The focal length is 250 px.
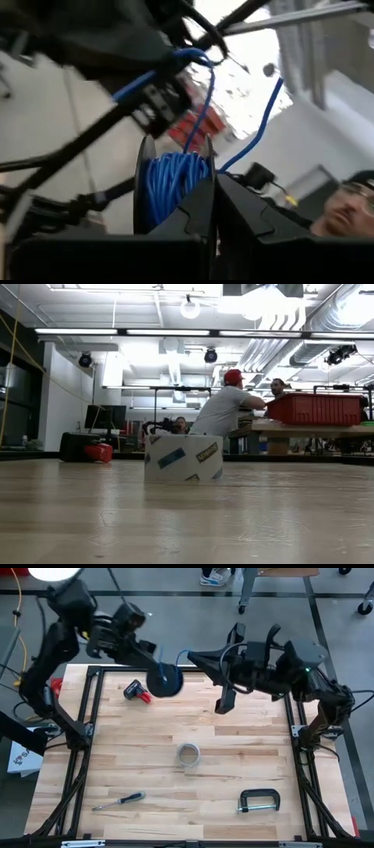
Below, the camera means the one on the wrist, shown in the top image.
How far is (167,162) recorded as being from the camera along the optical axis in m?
0.12

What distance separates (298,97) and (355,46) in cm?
91.8

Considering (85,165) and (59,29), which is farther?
(85,165)

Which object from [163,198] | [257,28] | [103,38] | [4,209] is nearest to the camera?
[163,198]

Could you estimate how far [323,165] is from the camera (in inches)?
127.89

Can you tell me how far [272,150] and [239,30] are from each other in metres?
3.22

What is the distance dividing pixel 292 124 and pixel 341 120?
2.001 feet

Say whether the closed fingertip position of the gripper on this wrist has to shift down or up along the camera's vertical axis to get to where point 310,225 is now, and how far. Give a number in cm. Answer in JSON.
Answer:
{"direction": "down", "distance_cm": 24.7}

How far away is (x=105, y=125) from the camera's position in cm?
68.9

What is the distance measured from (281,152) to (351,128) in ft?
2.97

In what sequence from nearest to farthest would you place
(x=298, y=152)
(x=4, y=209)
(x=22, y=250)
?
(x=22, y=250) < (x=4, y=209) < (x=298, y=152)

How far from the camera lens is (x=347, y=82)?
340.4cm

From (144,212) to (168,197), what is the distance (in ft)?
0.04

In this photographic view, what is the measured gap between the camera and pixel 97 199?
2.988 feet

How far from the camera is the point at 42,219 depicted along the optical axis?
0.84 meters

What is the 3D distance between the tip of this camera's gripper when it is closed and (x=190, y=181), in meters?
0.009

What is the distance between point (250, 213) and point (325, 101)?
12.925 ft

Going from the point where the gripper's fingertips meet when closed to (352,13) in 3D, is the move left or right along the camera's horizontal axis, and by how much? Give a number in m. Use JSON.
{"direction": "right", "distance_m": 0.331}

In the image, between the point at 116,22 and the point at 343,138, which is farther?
the point at 343,138

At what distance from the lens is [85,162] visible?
300.7 centimetres

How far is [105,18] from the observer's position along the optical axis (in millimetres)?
164

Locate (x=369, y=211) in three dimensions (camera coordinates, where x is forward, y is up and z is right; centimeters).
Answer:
(68.2, -19.8, 50.2)

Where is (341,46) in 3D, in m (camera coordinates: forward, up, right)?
(3.084, 1.157, 1.908)

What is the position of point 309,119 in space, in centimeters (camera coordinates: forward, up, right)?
(351.2, 28.8, 171.8)

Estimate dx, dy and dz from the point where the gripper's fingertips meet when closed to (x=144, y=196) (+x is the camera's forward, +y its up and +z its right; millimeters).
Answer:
(5, -6, -30)

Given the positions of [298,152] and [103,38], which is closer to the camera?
[103,38]

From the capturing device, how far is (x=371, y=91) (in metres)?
3.27
